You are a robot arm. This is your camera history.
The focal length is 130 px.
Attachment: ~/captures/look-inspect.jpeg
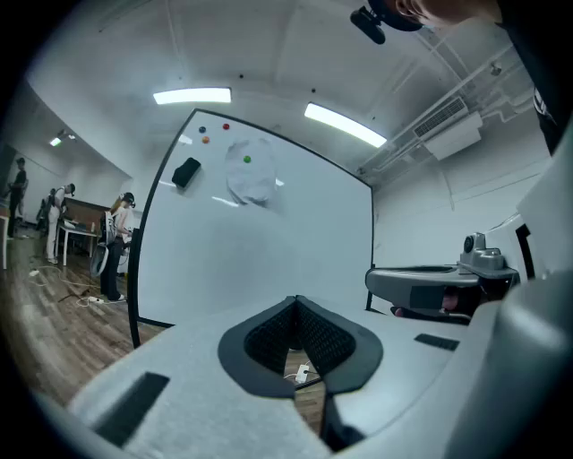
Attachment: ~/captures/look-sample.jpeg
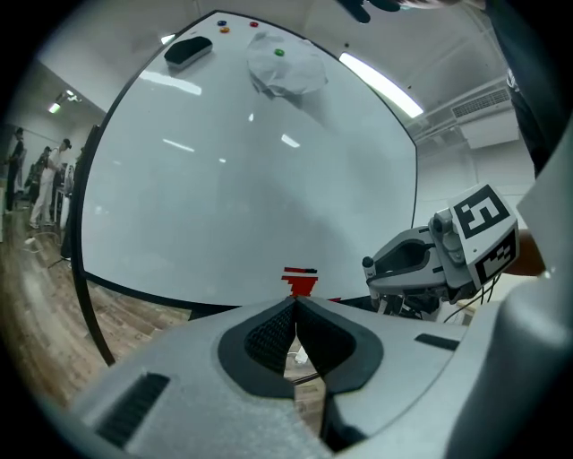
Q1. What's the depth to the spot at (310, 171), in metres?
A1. 0.30 m

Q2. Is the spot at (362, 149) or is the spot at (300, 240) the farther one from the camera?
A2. the spot at (362, 149)

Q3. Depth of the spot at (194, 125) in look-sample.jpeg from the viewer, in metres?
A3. 0.19 m

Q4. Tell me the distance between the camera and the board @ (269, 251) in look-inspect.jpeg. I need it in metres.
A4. 0.55 m

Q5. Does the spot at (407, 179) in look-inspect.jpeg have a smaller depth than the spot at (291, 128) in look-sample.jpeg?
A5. no

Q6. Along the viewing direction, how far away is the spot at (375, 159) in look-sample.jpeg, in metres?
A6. 0.41 m

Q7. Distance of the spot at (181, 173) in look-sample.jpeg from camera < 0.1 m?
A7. no

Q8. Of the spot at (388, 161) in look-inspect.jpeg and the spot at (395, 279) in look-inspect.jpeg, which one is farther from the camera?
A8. the spot at (388, 161) in look-inspect.jpeg

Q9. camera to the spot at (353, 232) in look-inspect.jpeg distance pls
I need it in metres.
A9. 0.81 m

